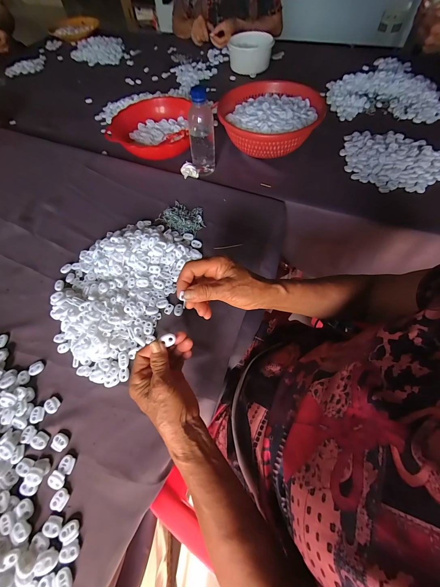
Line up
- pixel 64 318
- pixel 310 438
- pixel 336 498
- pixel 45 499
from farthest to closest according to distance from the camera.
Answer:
pixel 64 318 > pixel 45 499 > pixel 310 438 > pixel 336 498

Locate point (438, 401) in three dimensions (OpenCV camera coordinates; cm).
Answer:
(15.5, 7.7, 17.4)

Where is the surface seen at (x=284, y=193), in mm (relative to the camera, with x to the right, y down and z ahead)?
(154, -238, 582)

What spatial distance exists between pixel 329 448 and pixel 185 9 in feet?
5.38

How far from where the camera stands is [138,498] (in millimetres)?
311

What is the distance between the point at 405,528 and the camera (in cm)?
15.4

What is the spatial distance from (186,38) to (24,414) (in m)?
1.50

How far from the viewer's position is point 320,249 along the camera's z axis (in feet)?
2.26

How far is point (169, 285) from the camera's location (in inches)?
18.05

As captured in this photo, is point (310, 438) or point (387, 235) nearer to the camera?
point (310, 438)

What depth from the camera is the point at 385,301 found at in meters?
0.33

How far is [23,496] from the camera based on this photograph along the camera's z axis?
0.32 metres

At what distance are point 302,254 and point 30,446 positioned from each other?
0.72 m

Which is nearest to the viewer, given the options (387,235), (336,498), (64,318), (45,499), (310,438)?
(336,498)

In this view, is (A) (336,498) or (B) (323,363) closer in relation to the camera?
(A) (336,498)

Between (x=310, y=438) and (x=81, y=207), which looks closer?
(x=310, y=438)

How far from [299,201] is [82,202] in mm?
518

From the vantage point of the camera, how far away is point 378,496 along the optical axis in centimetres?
17.6

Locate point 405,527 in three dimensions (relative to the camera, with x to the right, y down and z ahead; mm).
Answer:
(117, 147, 154)

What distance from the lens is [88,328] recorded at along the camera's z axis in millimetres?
397

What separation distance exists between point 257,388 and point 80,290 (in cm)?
36.0

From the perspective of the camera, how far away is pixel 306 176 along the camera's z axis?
0.61m

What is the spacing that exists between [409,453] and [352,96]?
968 mm
